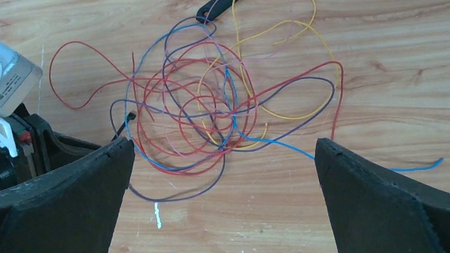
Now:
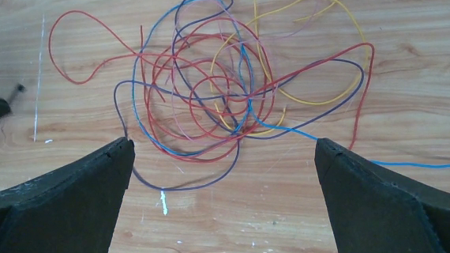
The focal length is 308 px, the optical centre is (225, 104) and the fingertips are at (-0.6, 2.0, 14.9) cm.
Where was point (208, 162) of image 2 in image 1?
[198, 175]
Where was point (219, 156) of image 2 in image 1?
[207, 169]
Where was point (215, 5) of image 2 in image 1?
[201, 32]
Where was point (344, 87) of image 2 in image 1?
[320, 102]
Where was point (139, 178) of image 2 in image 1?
[134, 191]
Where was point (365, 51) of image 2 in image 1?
[335, 69]
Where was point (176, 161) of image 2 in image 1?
[168, 177]
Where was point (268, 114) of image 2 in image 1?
[251, 129]
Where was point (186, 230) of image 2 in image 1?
[179, 242]
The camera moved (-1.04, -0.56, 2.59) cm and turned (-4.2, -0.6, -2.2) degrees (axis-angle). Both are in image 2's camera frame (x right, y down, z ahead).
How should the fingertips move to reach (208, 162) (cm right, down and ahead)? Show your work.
Match in image 1: (198, 175)
Lens distortion: small, but there's too little parallax to triangulate reliably
Depth: about 30.0 cm
Right of the camera = (x - centre x) * depth / focal length = (208 - 225) * 30.0 / 308 = -1.7 cm
Down from the camera = (y - centre y) * depth / focal length = (162 - 104) * 30.0 / 308 = 5.6 cm
From the fingertips = (right, down, depth) - fingertips = (-1.7, 5.6, 30.0) - (-0.6, 2.0, 14.9) = (-1.1, 3.6, 15.1) cm
Is that point where the fingertips would close? no
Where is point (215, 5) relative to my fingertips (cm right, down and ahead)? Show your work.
Match in image 1: (201, 32)
Lens distortion: small
Without the rotation = (201, 32) rotated by (4.2, 0.6, 2.2) degrees = (207, 7)
Shift in x = 207 - 215 = -8 px, too small to triangulate
Depth: about 34.7 cm
Right of the camera = (x - centre x) * depth / focal length = (215 - 225) * 34.7 / 308 = -1.1 cm
Down from the camera = (y - centre y) * depth / focal length = (5 - 104) * 34.7 / 308 = -11.2 cm
From the fingertips = (right, down, depth) - fingertips = (-1.1, -11.2, 34.7) - (-0.6, 2.0, 14.9) = (-0.5, -13.2, 19.8) cm
Is that point where the fingertips would close? no
